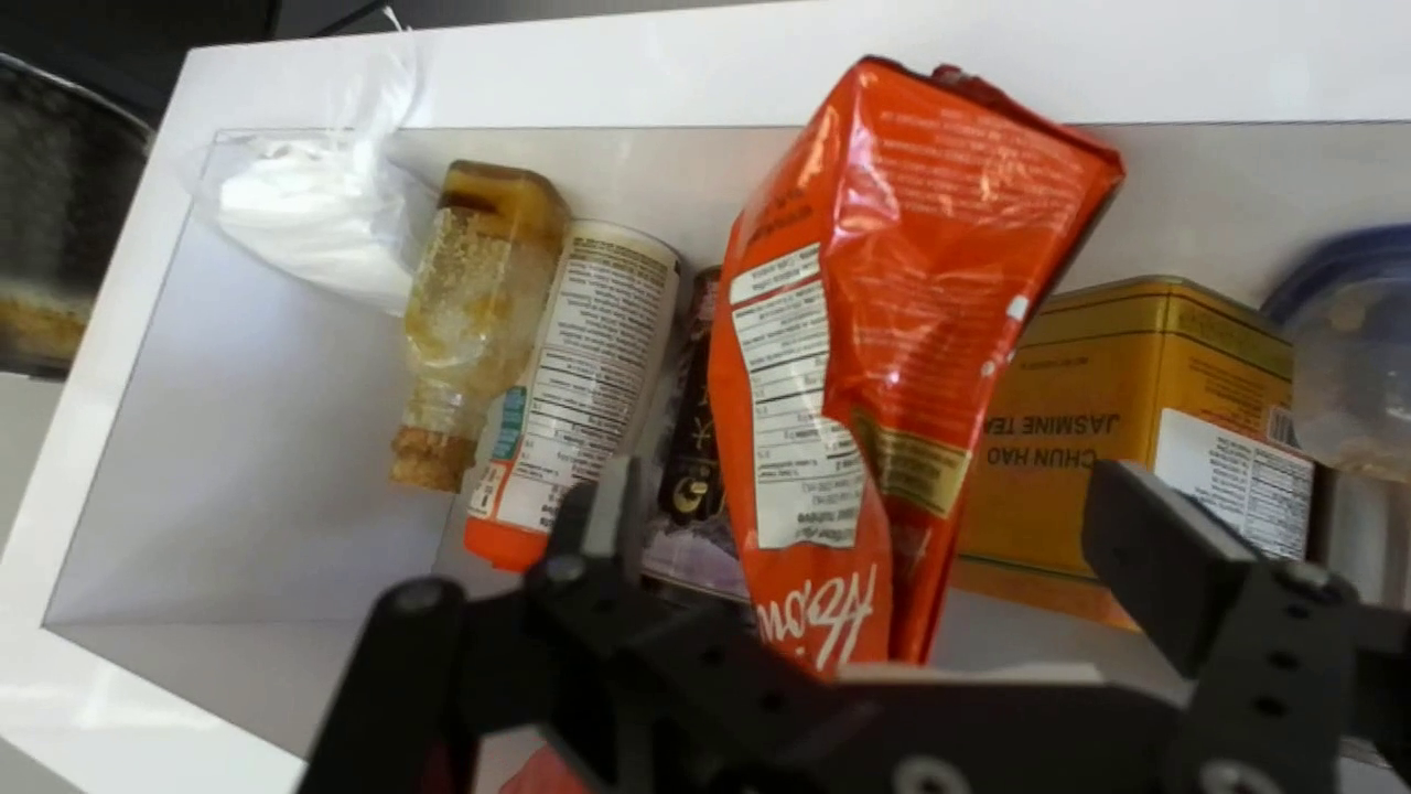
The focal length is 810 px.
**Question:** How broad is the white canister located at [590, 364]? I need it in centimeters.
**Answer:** About 5.1 centimeters

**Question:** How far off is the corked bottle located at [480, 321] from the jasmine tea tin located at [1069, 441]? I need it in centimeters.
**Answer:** About 20.9 centimeters

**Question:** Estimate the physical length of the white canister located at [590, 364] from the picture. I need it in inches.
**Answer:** About 5.7 inches

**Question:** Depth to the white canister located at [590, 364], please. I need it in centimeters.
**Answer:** About 32.2 centimeters

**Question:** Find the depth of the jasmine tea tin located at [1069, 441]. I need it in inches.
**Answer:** About 10.7 inches

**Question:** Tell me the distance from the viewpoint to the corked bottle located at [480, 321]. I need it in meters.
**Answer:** About 0.294 meters

